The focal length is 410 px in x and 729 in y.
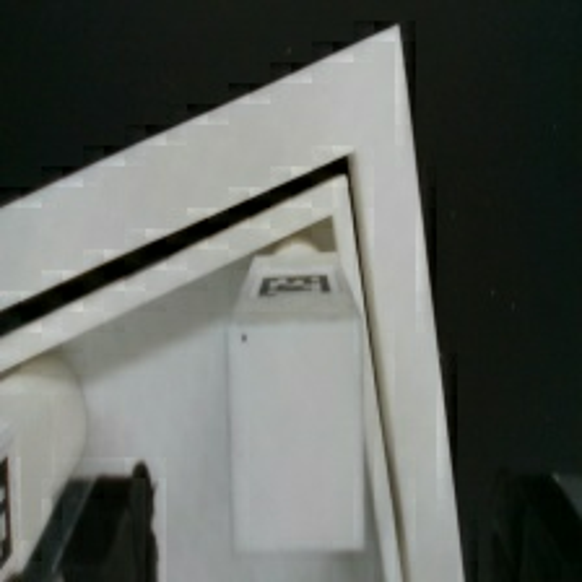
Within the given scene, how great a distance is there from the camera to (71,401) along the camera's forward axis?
172 mm

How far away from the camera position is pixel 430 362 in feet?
0.496

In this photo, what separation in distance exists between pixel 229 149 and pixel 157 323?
60mm

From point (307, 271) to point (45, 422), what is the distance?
10.9cm

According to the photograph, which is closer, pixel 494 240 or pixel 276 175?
pixel 276 175

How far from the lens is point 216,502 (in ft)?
0.606

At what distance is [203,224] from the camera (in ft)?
0.510

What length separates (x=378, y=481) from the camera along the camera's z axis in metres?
0.156

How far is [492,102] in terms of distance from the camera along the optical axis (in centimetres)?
17.1

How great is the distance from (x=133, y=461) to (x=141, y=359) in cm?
2.6

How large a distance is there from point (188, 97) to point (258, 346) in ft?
0.333

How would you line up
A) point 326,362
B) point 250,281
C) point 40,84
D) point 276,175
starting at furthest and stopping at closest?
point 40,84, point 276,175, point 250,281, point 326,362

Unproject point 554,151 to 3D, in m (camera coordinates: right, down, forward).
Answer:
(0.109, -0.032, 0.173)

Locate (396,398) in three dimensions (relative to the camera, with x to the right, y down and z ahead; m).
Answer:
(0.038, 0.024, 0.153)

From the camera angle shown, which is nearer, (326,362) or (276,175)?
(326,362)

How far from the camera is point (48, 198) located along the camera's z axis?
0.487 ft

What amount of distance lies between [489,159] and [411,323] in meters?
0.059

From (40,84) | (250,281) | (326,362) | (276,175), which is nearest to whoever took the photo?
(326,362)

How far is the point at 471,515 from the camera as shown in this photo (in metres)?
0.188

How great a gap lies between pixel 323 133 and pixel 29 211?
0.107m

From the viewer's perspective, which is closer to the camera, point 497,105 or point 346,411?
point 346,411

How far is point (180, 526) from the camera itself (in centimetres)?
18.6

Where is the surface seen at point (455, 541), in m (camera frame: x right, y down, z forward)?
(0.061, 0.055, 0.157)
